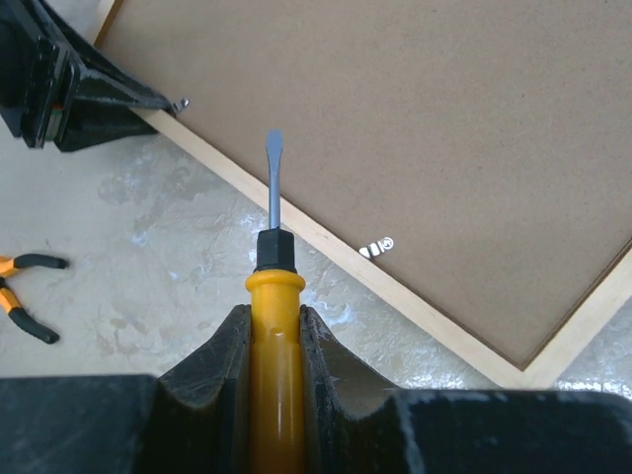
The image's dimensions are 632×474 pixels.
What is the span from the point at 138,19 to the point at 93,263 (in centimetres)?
21.9

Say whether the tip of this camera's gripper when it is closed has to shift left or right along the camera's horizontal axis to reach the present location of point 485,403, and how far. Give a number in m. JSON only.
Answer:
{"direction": "right", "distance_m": 0.026}

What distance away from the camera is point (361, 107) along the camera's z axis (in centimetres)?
29.0

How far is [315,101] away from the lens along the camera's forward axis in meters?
0.300

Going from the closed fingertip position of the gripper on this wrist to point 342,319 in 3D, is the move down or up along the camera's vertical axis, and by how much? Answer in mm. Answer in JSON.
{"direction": "down", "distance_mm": 29}

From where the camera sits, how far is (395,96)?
283mm

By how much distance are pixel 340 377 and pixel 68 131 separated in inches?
11.55

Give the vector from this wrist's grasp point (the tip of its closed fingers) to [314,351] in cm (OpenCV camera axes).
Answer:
(1.3, -0.2, -4.9)

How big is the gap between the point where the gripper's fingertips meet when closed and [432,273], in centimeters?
15.4

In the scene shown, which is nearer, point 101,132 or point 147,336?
point 101,132

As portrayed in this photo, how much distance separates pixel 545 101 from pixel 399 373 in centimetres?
18.8

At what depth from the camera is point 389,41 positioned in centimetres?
28.4

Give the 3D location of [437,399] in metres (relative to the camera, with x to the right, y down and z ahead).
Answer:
(0.009, 0.012, 0.033)

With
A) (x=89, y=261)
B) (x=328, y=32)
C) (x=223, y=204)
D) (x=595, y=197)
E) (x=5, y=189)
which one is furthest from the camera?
(x=5, y=189)

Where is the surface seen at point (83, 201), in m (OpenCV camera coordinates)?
(-0.215, -0.032, 0.380)

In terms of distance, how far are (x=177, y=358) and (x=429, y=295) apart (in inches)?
8.21

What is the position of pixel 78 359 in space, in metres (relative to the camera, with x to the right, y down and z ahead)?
(-0.222, 0.115, 0.380)

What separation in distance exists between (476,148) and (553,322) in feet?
0.362

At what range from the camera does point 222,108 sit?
12.75 inches

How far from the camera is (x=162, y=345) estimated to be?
0.350 metres

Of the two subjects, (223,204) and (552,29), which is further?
(223,204)

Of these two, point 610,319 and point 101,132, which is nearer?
point 610,319

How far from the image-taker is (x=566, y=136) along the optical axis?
253 mm

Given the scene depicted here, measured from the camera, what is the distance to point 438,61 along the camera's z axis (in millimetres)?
275

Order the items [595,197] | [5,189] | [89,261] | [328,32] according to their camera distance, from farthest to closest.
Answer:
[5,189]
[89,261]
[328,32]
[595,197]

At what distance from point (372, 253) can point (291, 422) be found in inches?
7.49

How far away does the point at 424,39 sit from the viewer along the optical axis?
0.911ft
